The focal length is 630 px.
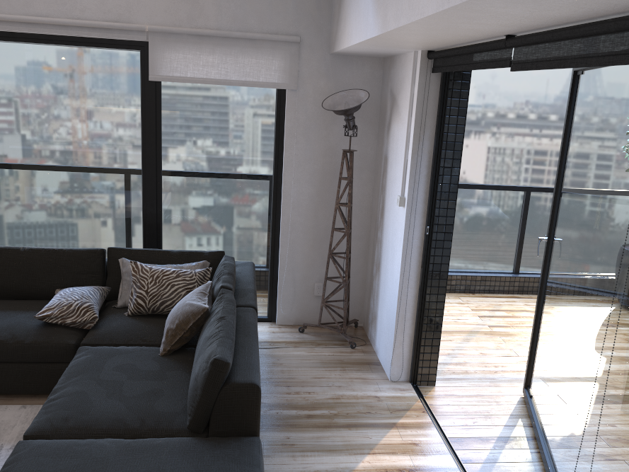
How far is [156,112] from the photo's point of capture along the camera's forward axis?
14.8 ft

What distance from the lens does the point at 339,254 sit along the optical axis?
465 cm

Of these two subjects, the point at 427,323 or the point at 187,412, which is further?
the point at 427,323

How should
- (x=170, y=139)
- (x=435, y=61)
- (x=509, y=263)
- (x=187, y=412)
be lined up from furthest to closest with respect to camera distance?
(x=509, y=263)
(x=170, y=139)
(x=435, y=61)
(x=187, y=412)

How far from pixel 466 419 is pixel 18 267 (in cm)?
299

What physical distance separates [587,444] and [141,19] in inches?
146

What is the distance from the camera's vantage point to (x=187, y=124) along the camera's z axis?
4.59m

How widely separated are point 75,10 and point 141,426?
2926 millimetres

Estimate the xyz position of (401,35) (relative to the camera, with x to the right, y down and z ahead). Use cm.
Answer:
(39, -89, 281)

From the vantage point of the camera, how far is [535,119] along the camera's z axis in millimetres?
39106

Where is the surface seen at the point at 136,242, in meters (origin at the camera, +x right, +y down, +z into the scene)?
(-1.33, 0.05, 4.74)

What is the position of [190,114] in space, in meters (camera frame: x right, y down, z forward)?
(-0.89, -0.87, 4.58)

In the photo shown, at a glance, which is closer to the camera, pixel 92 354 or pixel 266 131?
pixel 92 354

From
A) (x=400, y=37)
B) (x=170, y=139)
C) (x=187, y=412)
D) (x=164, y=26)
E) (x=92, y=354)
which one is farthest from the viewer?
(x=170, y=139)

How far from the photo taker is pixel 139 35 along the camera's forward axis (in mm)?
4326

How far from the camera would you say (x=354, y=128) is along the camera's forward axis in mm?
4359

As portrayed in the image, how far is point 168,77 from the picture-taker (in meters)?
4.41

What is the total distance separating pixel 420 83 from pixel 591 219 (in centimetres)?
128

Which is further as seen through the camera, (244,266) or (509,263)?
(509,263)

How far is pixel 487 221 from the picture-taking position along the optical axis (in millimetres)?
6089

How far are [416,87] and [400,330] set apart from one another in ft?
4.91

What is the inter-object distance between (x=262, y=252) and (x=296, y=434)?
5.93ft

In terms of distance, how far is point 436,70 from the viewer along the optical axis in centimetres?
350
